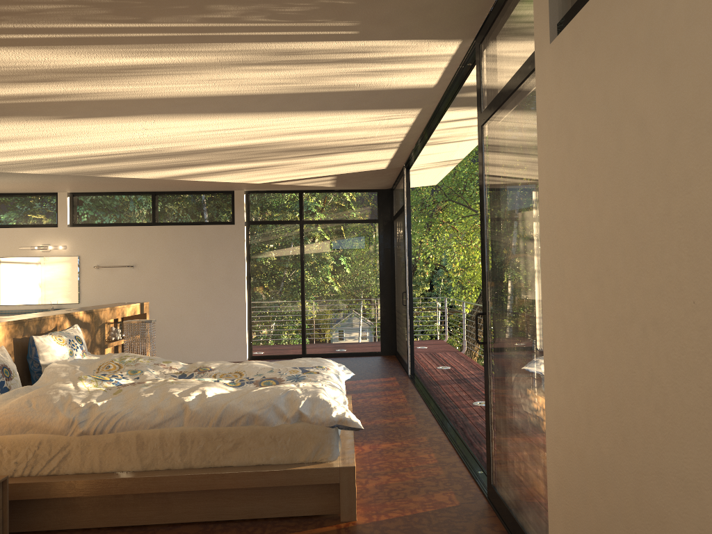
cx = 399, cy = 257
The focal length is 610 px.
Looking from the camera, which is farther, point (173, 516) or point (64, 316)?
point (64, 316)

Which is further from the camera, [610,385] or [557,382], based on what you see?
[557,382]

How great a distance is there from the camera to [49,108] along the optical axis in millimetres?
3239

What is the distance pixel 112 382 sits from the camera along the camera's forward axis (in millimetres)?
3559

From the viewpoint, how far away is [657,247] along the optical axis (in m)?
1.40

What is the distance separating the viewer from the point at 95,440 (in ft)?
9.88

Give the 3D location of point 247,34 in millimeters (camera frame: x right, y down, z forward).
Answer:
(-675, -999, 2749)

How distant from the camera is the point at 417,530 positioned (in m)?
2.90

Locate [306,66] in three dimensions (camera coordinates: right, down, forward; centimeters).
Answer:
(-50, -103, 330)

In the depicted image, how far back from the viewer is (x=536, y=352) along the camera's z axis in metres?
2.40

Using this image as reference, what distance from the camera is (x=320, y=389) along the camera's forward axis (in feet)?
10.9

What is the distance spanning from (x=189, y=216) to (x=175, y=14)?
22.5 feet

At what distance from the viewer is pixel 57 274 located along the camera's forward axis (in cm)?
865

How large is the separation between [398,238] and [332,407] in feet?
17.0

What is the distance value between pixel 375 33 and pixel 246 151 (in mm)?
2375

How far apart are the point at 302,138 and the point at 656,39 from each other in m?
3.86

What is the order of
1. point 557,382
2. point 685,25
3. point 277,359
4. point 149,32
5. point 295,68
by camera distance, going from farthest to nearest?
point 277,359
point 295,68
point 149,32
point 557,382
point 685,25

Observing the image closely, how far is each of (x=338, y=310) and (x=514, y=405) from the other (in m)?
6.54

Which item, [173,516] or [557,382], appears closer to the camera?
[557,382]

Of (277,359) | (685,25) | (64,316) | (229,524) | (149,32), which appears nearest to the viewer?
(685,25)

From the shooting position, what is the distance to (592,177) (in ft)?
5.74

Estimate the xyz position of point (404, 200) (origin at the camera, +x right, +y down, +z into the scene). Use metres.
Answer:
(0.06, -0.68, 7.34)

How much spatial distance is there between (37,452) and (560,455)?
2491 millimetres
